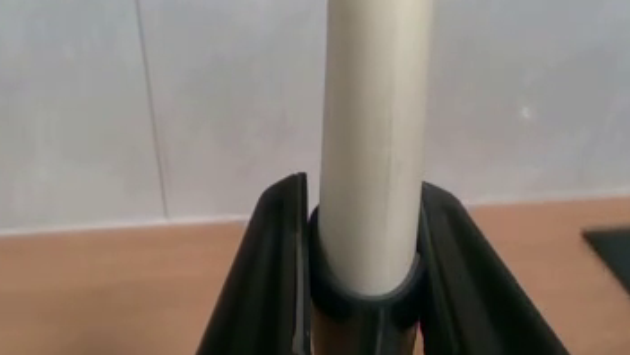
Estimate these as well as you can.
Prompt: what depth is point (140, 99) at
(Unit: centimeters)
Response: Around 65.8 cm

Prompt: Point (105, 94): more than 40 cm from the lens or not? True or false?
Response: True

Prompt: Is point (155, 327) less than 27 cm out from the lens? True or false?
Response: False

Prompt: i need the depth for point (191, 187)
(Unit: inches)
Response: Around 29.1 in

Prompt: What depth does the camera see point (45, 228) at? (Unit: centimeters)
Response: Around 71.3 cm

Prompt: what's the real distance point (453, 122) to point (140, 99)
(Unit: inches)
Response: Around 15.0 in

